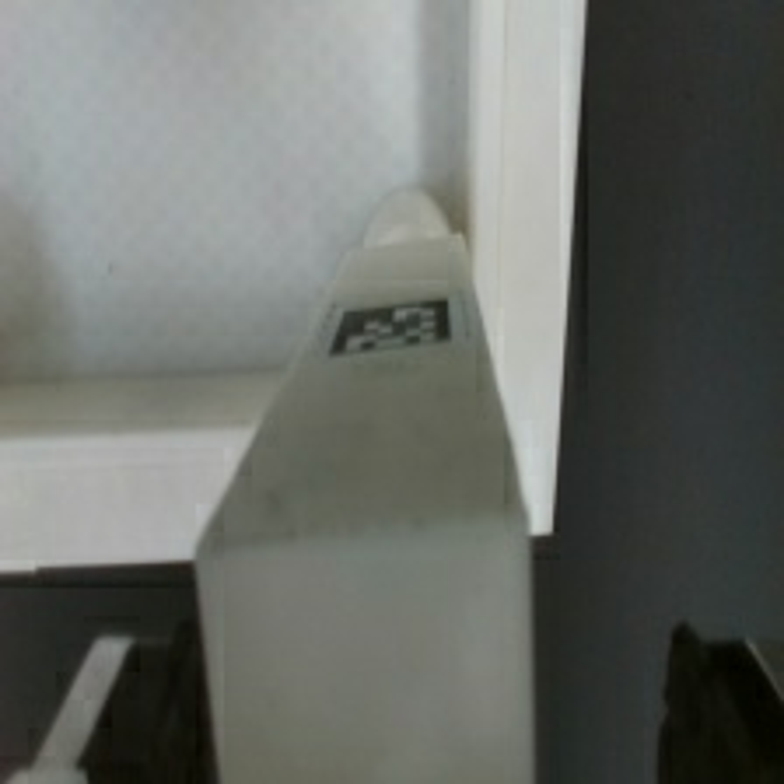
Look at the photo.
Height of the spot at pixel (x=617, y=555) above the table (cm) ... 0
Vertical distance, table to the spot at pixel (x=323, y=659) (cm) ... 14
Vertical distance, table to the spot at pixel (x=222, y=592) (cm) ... 14
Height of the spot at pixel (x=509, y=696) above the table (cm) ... 14
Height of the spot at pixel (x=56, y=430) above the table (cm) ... 2
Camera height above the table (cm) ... 18
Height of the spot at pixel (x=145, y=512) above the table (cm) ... 3
